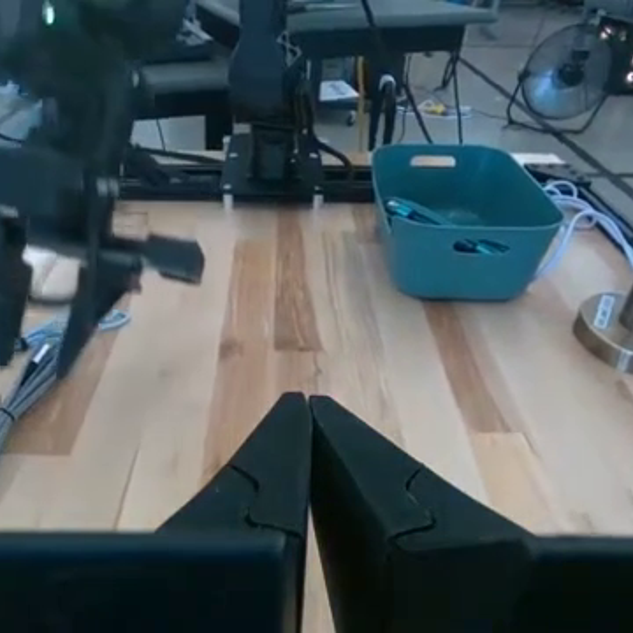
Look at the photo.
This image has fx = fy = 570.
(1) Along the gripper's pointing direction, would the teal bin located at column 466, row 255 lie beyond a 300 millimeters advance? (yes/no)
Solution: yes
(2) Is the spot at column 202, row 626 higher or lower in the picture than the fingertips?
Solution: lower
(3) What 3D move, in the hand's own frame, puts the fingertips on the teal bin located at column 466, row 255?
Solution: right: 6.5 inches, then down: 2.4 inches, then forward: 14.6 inches
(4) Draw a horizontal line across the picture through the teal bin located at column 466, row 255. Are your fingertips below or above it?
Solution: below
